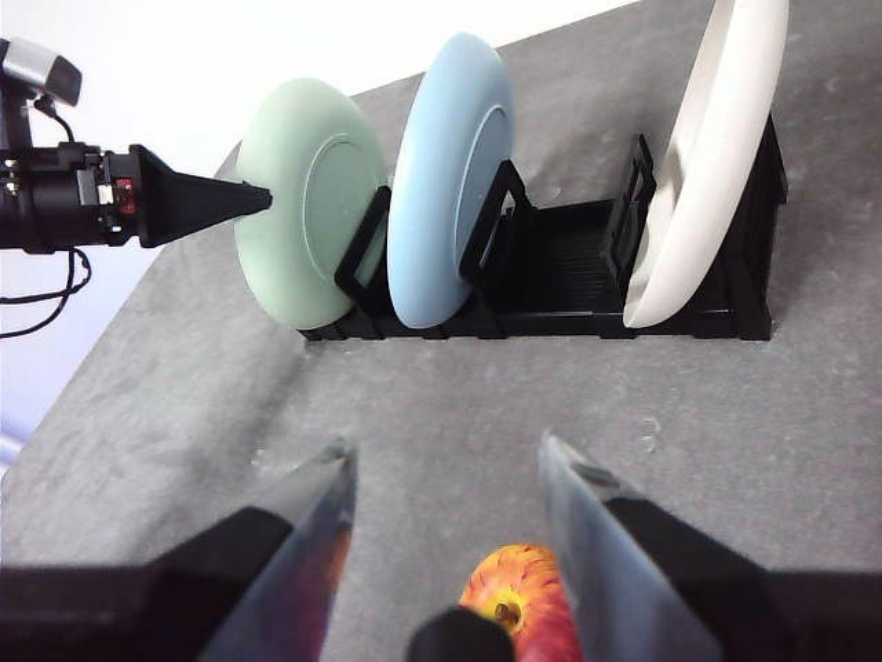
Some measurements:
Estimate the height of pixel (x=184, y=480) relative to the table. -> It's 0.000 metres up.
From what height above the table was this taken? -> It's 0.332 metres up.
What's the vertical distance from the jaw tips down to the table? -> I'd estimate 0.229 metres.
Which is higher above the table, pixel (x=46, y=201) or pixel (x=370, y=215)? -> Pixel (x=46, y=201) is higher.
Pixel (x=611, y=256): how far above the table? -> Its height is 0.063 metres.
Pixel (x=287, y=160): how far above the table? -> Its height is 0.164 metres.
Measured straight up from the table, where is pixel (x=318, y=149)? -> Its height is 0.147 metres.
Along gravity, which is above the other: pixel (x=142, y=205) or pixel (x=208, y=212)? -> It's pixel (x=142, y=205).
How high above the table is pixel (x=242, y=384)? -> It's 0.000 metres up.
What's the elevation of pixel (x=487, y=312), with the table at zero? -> Its height is 0.027 metres.
